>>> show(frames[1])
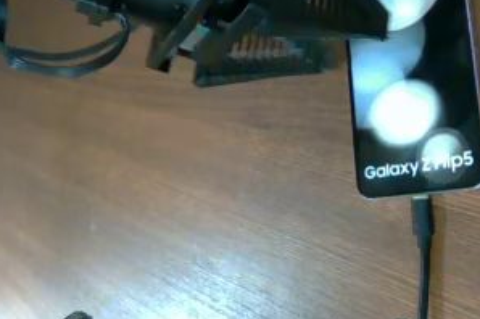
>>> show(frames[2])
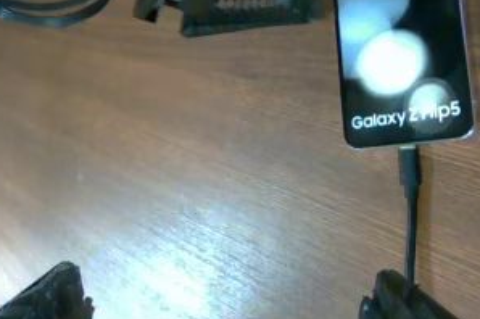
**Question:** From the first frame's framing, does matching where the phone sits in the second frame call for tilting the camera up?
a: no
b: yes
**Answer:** a

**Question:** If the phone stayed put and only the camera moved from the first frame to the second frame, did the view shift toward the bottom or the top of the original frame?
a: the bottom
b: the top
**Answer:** a

